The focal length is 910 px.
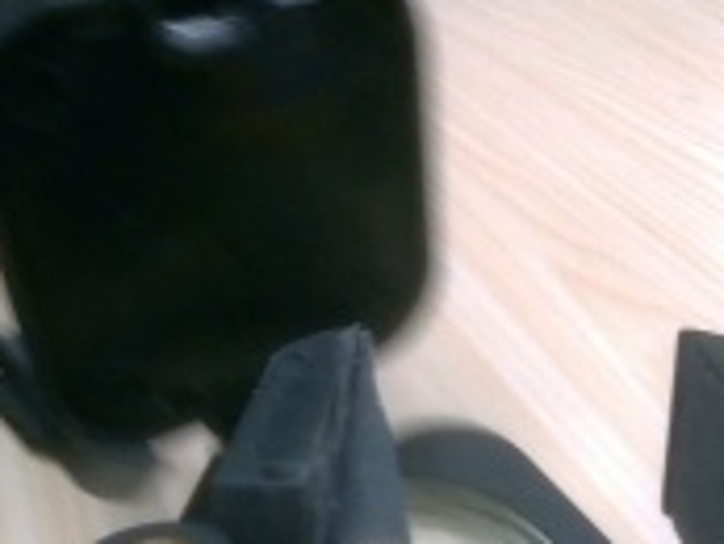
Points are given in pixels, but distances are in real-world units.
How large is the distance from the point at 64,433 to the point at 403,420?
4.95 inches

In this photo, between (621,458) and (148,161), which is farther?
(621,458)

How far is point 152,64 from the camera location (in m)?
0.16

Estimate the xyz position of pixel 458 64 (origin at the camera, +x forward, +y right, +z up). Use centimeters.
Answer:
(48.2, 5.1, 10.8)

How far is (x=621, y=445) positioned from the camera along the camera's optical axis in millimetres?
275

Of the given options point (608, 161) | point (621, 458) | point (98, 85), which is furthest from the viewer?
point (608, 161)

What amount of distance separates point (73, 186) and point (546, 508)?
9.9cm

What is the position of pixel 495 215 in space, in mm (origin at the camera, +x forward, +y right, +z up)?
(375, 56, 23)

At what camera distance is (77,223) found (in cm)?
16.6

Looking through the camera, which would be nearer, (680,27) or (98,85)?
(98,85)

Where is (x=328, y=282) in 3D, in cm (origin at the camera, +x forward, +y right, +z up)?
(19.1, -0.7, -0.2)

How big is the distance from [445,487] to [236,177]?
0.227 feet

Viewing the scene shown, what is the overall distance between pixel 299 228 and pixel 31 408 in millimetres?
65

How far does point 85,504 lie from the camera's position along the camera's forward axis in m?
0.26

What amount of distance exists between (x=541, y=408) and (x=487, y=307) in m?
0.05

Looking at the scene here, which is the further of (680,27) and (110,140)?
(680,27)

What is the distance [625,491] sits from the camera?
26.0 cm

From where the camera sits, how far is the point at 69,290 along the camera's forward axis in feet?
0.56

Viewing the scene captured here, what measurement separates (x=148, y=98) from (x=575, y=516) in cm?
10.3

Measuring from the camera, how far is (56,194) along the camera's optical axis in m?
0.16

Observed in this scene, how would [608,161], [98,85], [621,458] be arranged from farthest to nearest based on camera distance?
[608,161], [621,458], [98,85]

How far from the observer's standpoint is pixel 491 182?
394 millimetres

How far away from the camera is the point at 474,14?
53.3 cm
